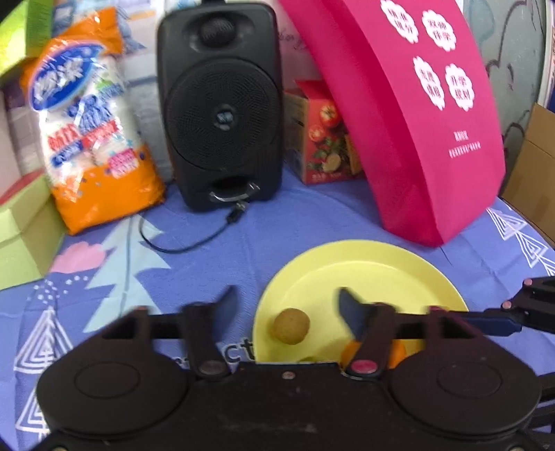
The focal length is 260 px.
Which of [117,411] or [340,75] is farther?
[340,75]

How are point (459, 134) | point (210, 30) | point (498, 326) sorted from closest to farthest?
point (498, 326) < point (210, 30) < point (459, 134)

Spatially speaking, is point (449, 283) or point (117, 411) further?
point (449, 283)

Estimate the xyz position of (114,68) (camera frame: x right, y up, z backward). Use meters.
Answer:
(-0.206, 0.191, -0.211)

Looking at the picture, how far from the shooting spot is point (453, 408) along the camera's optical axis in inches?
1.47

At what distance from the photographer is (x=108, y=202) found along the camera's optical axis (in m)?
0.250

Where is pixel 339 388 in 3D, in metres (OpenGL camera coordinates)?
(0.012, -0.037, -0.052)

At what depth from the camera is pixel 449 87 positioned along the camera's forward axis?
264mm

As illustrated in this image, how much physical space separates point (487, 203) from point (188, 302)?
1.379ft

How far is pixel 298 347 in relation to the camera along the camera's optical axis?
177 millimetres

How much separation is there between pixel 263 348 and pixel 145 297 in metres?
0.117

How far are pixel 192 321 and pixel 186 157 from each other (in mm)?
202

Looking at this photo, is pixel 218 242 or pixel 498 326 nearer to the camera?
pixel 498 326

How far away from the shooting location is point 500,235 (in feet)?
0.909

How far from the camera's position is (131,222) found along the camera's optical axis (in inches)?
10.66

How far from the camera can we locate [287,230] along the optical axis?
0.889ft

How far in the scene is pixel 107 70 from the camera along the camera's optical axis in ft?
0.661

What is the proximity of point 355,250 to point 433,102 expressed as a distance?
7.75 inches

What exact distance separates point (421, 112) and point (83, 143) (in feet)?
1.211

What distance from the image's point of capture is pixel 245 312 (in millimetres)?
199

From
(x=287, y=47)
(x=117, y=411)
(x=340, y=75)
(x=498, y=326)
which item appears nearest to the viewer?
(x=117, y=411)

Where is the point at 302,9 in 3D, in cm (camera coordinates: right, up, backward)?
(1.8, 26.7, -22.7)

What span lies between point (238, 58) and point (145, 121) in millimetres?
183
